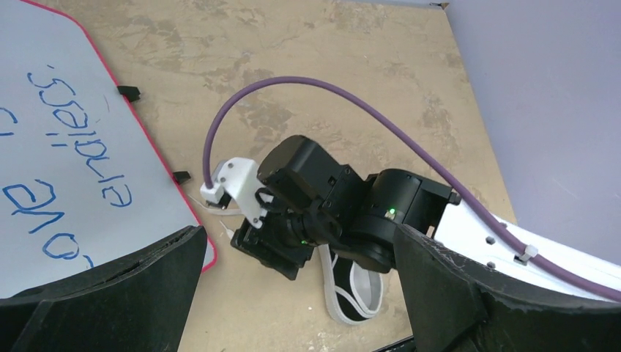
[request] If a printed copy of the photo were rotated by 180 degrees once, where would the board at pixel (94, 202) be, right or left?
[reply] Right
[request] Sweeping right in the camera image, does the gripper travel toward or away from the small black clip at pixel (130, 92)?
[reply] Away from
[request] Poking the board at pixel (94, 202) so it moves away from the image's vertical centre line: right or left side?
[reply] Right
